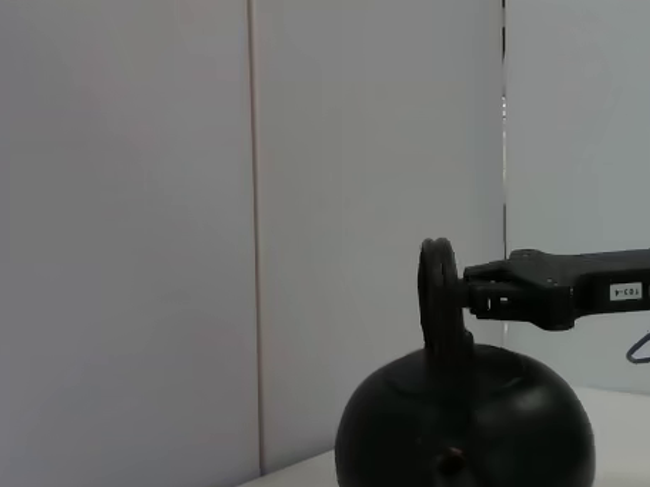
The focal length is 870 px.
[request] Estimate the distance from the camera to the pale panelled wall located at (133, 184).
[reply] 22.9 inches.
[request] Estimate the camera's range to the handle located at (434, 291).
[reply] 17.6 inches.
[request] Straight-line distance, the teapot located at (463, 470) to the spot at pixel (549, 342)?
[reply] 22.8 inches.
